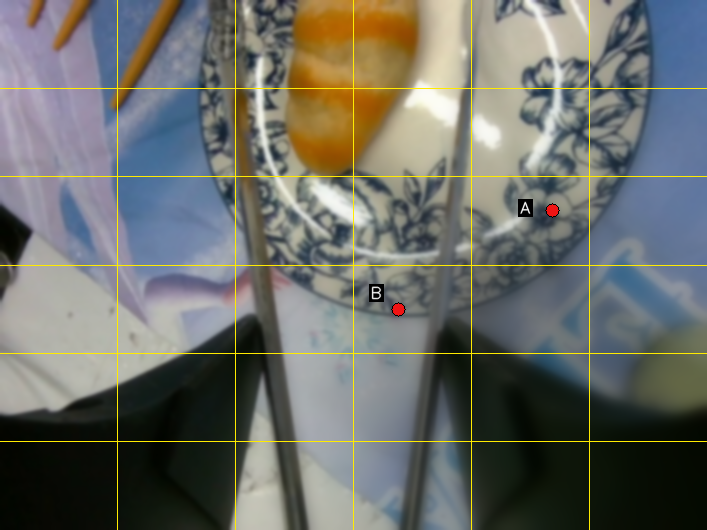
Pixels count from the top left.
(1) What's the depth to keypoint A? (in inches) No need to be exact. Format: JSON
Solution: {"result_in": 8}
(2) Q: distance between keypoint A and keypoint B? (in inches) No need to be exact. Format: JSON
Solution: {"result_in": 4}
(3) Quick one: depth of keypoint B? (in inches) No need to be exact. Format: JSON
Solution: {"result_in": 9}
